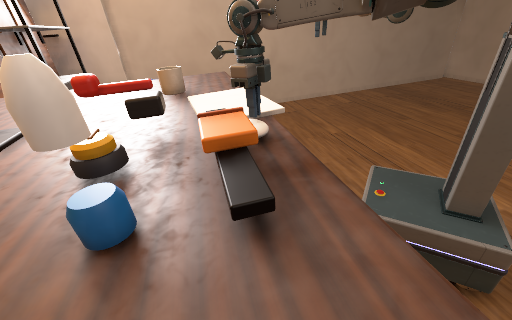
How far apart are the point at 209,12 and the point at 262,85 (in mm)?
1067

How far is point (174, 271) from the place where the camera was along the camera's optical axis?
0.908 feet

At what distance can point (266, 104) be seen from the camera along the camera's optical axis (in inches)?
30.48

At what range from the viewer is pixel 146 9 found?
2.52 meters

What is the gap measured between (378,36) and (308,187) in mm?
3853

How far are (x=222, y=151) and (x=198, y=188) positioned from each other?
0.08 meters

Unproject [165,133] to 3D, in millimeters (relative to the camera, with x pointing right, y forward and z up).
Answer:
(-258, 663, 75)

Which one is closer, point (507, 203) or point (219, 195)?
point (219, 195)

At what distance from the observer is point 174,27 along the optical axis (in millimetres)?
2657

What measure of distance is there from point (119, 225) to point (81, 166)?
205 millimetres

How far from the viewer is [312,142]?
7.276 feet

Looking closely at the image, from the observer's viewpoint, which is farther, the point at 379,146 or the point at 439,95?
the point at 439,95

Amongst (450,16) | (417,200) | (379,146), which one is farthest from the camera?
(450,16)

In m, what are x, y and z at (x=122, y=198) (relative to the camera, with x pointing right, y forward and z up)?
(-0.181, 0.316, -0.052)

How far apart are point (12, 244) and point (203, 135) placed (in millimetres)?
313

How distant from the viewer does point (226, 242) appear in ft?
1.01

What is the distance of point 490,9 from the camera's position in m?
3.27

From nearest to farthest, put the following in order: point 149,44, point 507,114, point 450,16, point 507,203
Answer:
point 507,114, point 507,203, point 149,44, point 450,16

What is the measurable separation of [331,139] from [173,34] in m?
2.14

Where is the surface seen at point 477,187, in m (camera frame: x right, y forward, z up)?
(0.832, 0.875, -0.103)

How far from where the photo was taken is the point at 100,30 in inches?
94.57

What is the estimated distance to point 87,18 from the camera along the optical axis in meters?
2.33

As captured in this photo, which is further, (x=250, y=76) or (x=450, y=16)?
(x=450, y=16)
